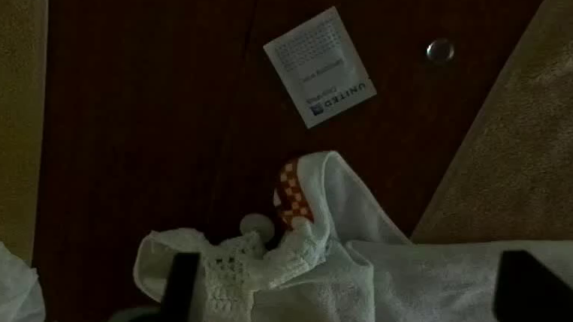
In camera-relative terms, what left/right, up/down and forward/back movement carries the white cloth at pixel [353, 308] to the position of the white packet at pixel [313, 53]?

left by 4.1 centimeters, up by 21.6 centimeters, back by 4.4 centimeters

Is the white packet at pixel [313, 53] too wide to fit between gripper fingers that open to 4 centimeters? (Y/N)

Y

